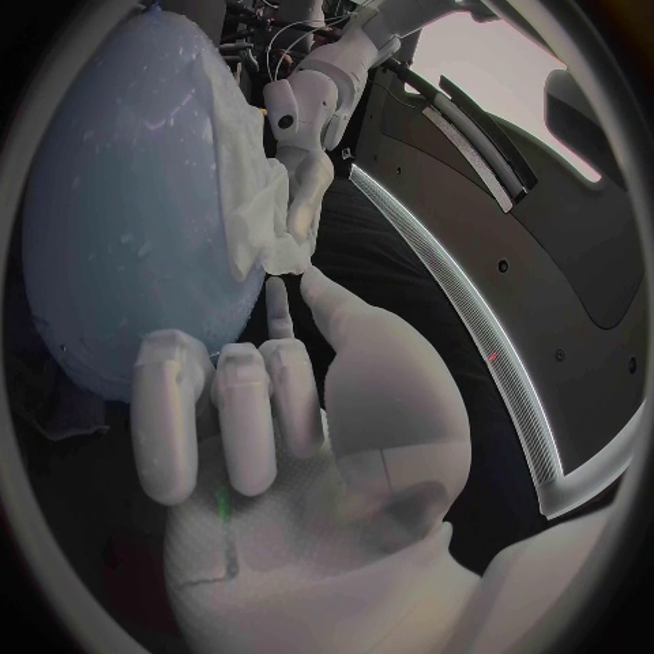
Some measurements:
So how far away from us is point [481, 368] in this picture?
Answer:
approximately 106.3 centimeters
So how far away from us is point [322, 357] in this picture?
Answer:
approximately 74.2 centimeters
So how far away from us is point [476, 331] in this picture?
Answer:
approximately 114.1 centimeters
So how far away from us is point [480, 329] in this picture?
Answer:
approximately 111.0 centimeters
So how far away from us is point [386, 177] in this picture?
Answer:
approximately 178.7 centimeters
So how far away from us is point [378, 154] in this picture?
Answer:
approximately 183.0 centimeters
